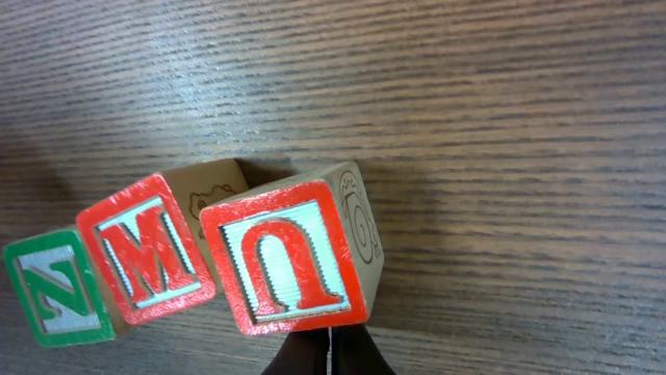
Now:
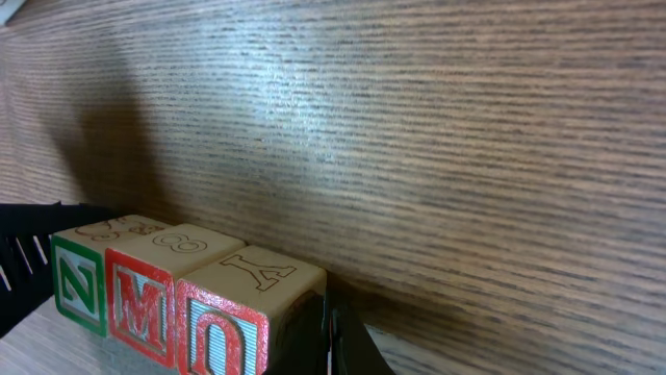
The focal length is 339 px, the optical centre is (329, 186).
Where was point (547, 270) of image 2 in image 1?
[621, 113]
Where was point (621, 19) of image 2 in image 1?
out of view
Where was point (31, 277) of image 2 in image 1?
moved
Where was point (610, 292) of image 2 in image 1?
out of view
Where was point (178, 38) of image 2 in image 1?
out of view
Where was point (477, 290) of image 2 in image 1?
[548, 156]
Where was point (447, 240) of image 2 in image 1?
[510, 109]
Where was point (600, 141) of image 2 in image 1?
out of view
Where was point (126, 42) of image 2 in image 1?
out of view
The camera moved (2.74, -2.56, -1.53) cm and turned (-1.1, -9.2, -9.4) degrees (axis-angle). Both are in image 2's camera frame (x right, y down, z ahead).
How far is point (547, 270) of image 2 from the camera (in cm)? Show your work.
In image 1: (621, 113)
Lens distortion: small
With the camera's turn undone = (621, 113) rotated by (1.1, 9.2, 9.4) degrees = (744, 155)
Shift in x = 744 - 547 = 197 px
Pixels from centre = 744 - 329 = 415 px
Depth = (focal length · move right - pixels from centre · move ahead) / shift = (339 · 2.74 - 415 · (-1.53)) / 197 = (928.86 - (-634.95)) / 197 = 1563.81 / 197 = 7.9 cm
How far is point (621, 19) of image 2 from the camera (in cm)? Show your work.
In image 1: out of view, so can't triangulate
Depth ≈ 6.7 cm
